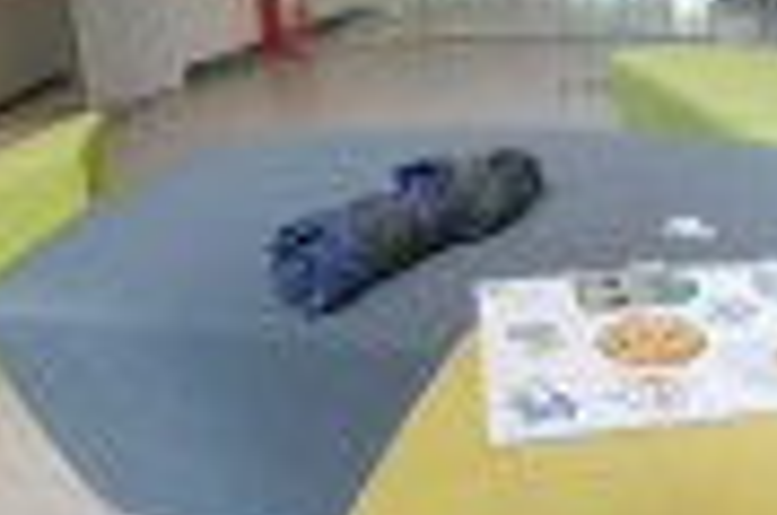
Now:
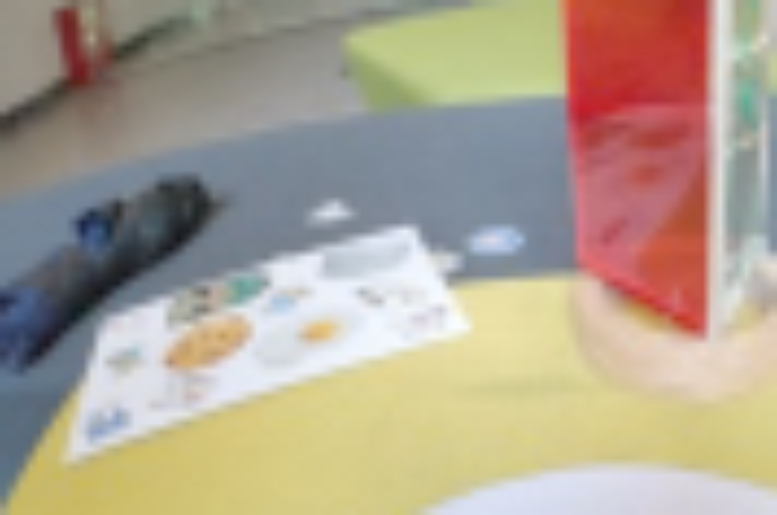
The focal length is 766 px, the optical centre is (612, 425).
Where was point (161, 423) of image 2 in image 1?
[632, 421]
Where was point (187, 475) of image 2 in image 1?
[692, 491]
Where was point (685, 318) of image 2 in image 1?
out of view
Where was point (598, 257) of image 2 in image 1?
out of view
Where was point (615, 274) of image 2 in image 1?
out of view
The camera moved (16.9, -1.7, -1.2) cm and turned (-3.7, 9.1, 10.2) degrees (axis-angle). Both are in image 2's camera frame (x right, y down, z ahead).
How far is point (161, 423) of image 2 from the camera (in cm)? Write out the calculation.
Match in image 1: (632, 421)
Lens distortion: too large to triangulate
Depth by eye ~ 31.6 cm
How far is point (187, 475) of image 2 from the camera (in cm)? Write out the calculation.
Match in image 1: (692, 491)
Lens distortion: too large to triangulate
Depth by eye ~ 29.1 cm
